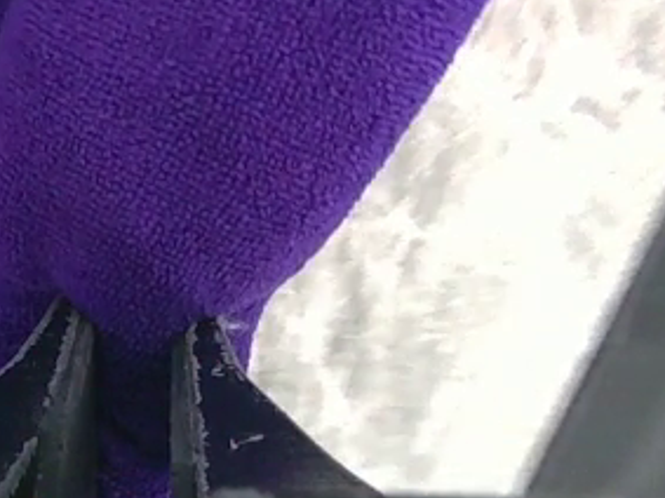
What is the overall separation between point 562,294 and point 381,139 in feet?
0.529

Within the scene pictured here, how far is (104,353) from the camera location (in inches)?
5.02

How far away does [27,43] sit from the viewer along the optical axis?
116mm

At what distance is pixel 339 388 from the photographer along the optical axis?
0.235 m

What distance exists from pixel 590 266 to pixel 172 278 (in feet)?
0.582

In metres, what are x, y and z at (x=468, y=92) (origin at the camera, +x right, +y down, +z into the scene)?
(0.030, -0.035, 0.213)

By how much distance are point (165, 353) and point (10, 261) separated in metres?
0.026

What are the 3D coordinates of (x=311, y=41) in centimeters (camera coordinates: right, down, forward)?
(-0.3, -2.6, 11.5)

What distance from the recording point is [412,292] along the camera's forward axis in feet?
0.767

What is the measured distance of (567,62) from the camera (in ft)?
0.749

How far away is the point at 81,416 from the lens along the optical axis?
0.103m

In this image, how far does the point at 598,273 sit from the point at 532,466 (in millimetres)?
69

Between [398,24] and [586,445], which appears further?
[586,445]

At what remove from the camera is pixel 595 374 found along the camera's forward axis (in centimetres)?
30.0

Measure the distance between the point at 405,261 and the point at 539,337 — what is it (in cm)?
6.7

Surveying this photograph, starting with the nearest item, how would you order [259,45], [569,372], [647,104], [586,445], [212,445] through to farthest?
[212,445] → [259,45] → [647,104] → [569,372] → [586,445]

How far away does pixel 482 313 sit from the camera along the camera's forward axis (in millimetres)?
255

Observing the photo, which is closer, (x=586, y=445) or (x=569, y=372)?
(x=569, y=372)

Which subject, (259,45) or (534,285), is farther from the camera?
(534,285)

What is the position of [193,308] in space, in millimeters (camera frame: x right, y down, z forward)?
(-19, 8, 126)

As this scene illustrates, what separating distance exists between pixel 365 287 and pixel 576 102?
0.231ft

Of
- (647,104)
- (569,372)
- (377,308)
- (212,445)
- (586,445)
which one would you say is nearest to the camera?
(212,445)

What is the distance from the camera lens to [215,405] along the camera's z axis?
0.316 feet
